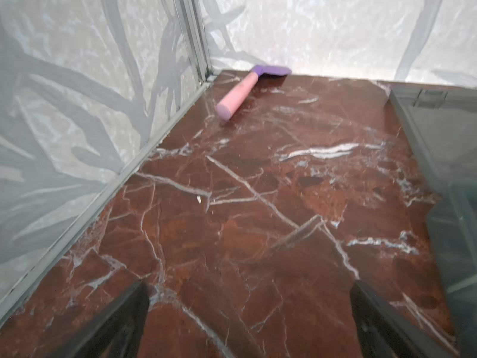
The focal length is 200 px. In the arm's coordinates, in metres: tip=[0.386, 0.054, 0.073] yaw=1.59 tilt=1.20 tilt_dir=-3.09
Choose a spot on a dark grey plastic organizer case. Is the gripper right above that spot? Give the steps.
Dark grey plastic organizer case: pixel (472, 132)
Spot straight below the gripper: (257, 321)
Gap right in the image ~ 0.267 m
Gap up in the image ~ 0.176 m
Image right, in the arm's axes = (cos(yaw), sin(yaw)) = (cos(1.59), sin(1.59)) = (-0.019, 1.000)
Image up, in the arm's axes = (-sin(yaw), cos(yaw)) = (-1.000, -0.019)
Move = gap right * image right + gap up * image up = 0.267 * (-0.019, 1.000) + 0.176 * (-1.000, -0.019) = (-0.181, 0.264) m
Goal = tip + move = (0.386, 0.054) + (-0.181, 0.264) = (0.205, 0.318) m
Distance to move = sqrt((-0.181)**2 + 0.264**2) = 0.320 m
Lined up (within 0.02 m)? 0.320 >= 0.02, so no
